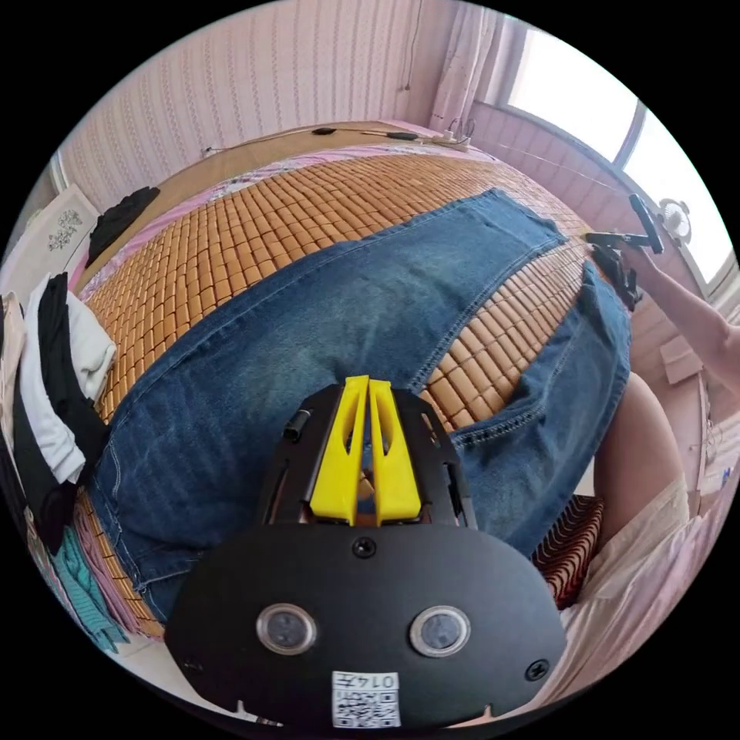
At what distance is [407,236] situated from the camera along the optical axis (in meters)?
0.407

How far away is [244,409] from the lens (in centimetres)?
25.3

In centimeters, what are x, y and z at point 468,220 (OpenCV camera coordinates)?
(25.1, -42.4, 45.9)

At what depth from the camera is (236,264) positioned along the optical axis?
0.356 metres

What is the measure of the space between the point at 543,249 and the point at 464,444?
0.650 meters

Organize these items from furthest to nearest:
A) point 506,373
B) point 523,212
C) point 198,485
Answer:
point 523,212 > point 506,373 > point 198,485

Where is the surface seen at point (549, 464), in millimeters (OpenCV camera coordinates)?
(274, 135, 258)

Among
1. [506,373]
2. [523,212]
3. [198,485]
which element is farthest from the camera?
[523,212]

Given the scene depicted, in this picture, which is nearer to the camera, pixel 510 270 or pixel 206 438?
pixel 206 438

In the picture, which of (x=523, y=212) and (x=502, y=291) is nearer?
(x=502, y=291)

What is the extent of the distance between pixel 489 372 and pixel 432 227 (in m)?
0.370

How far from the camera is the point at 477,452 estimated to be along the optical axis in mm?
257

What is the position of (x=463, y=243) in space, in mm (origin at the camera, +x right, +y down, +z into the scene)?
(203, -310, 417)

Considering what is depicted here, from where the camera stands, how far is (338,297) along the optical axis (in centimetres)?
32.8

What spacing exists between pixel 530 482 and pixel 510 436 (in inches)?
3.30

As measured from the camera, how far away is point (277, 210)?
43.4 centimetres

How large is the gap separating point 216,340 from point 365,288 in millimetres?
256

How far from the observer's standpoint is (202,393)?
0.253 metres

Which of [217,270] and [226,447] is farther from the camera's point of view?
[217,270]

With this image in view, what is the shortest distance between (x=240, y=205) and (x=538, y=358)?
34.16 inches

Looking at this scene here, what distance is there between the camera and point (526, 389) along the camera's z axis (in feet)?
0.966

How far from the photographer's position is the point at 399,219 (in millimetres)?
442

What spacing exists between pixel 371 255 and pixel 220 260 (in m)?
0.331
